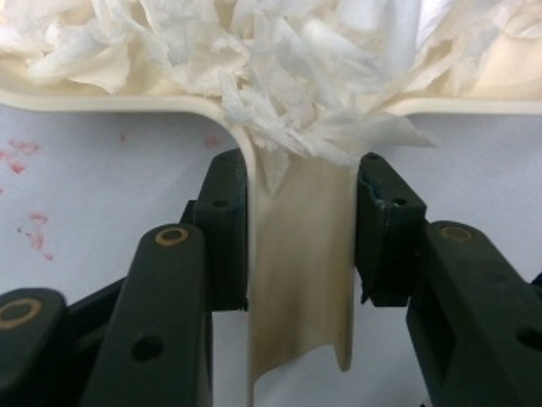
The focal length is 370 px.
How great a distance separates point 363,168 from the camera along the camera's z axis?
87 millimetres

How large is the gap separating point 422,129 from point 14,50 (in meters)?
0.102

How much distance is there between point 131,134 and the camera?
102 mm

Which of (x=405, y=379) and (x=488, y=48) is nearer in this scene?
(x=488, y=48)

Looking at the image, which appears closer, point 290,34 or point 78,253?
point 290,34

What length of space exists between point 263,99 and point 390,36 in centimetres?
3.2

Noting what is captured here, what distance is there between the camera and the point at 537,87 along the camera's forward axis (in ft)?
0.287

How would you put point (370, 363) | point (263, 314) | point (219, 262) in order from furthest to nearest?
1. point (370, 363)
2. point (263, 314)
3. point (219, 262)

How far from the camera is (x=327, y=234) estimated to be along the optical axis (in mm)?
93

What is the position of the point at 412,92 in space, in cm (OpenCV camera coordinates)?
(3.4, -2.7, 8.8)

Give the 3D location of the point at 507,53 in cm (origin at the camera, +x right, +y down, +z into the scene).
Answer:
(5.7, -3.6, 8.7)

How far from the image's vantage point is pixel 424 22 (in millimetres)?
83

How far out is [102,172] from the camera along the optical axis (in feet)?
0.344

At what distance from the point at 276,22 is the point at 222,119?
0.025 metres

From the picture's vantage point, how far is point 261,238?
0.092 metres

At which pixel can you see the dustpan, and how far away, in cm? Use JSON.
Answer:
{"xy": [302, 246], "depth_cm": 9.4}

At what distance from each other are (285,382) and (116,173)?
0.281ft

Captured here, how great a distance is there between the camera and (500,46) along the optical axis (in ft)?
0.284
